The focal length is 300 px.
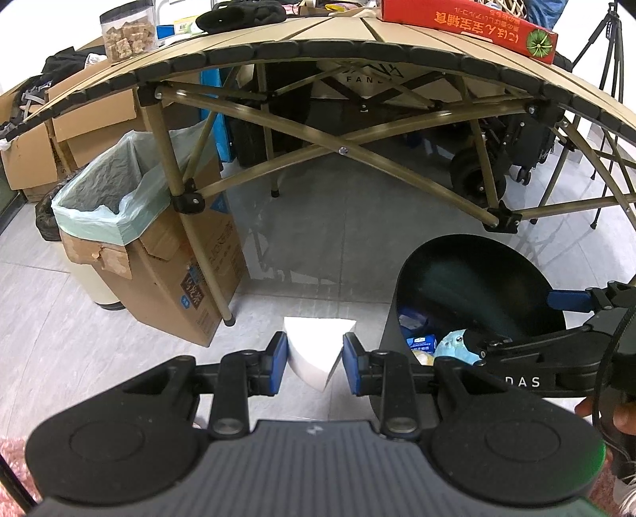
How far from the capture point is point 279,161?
302 millimetres

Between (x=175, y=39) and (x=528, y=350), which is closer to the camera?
(x=528, y=350)

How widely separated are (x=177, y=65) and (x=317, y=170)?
2.671 feet

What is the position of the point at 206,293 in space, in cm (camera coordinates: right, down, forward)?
(-19.8, 4.9, 51.0)

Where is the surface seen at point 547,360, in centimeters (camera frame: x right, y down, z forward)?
(12.4, 5.1, 11.8)

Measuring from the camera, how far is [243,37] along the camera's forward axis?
0.184m

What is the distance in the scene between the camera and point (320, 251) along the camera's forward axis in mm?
708

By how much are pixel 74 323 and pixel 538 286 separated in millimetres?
961

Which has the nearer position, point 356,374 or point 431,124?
point 356,374

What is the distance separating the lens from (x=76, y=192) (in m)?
0.369

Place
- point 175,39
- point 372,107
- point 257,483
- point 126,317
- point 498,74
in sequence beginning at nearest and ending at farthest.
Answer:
point 257,483
point 498,74
point 175,39
point 126,317
point 372,107

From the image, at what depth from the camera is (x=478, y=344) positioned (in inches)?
7.18

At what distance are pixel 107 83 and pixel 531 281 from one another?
1.615 feet

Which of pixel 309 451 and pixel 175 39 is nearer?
pixel 309 451

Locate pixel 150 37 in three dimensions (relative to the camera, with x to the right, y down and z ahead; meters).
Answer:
(-0.244, -0.338, 0.289)

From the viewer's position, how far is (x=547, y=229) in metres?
0.747

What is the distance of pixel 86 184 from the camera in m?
0.386

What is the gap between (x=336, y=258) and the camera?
694 millimetres

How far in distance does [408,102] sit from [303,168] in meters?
0.415

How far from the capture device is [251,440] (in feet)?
0.178

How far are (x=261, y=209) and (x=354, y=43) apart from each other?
0.704 meters

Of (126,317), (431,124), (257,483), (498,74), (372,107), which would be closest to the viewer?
(257,483)
